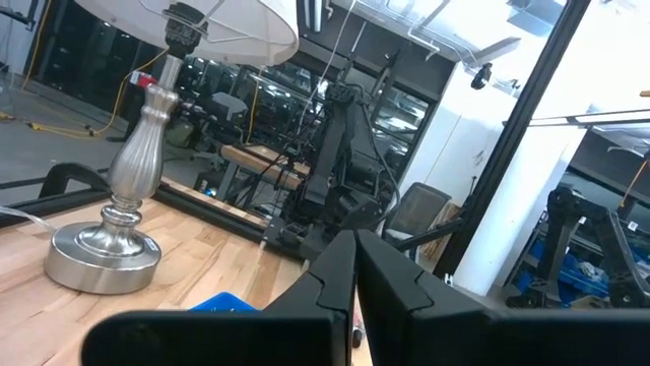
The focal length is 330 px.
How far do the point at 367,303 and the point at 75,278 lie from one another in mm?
419

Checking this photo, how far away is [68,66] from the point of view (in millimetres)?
4065

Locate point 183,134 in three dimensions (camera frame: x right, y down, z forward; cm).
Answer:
(-176.2, -63.1, 400.9)

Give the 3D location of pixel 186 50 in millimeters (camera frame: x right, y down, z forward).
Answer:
(-171, -165, 396)

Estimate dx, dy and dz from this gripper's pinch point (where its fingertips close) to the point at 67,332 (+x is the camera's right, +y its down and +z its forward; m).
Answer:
(-0.264, 0.124, 0.209)

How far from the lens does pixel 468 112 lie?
13.848 feet

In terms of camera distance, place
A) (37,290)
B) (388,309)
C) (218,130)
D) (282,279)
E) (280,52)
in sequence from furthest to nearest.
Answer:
(218,130) → (282,279) → (280,52) → (37,290) → (388,309)

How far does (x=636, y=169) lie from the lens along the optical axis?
397.4 cm

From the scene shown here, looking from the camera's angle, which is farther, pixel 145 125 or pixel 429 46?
pixel 429 46

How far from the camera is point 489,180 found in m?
0.721

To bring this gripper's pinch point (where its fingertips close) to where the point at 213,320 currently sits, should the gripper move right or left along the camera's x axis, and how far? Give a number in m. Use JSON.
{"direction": "left", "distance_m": 0.022}

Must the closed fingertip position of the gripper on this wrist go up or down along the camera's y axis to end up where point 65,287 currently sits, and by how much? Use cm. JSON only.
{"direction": "down", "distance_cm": 9.6}

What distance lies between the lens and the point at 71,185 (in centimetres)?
61.4

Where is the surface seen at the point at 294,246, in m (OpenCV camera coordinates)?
(-0.077, 0.139, 0.760)

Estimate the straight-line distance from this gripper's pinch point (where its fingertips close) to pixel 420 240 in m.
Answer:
0.699

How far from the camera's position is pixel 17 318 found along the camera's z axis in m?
0.311

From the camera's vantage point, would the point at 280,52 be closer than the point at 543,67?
Yes

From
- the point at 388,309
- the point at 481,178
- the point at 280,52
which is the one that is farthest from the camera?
the point at 481,178

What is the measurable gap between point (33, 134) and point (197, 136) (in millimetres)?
1557

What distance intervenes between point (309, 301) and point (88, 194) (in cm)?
66.9

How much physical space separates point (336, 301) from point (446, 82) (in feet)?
15.384

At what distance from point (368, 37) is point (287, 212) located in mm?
4082

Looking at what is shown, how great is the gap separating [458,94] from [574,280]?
254.8 cm

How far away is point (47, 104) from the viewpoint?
4.066 metres

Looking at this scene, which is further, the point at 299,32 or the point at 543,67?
the point at 543,67

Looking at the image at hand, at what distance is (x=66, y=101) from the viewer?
410.6cm

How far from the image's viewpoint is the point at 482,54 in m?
3.949
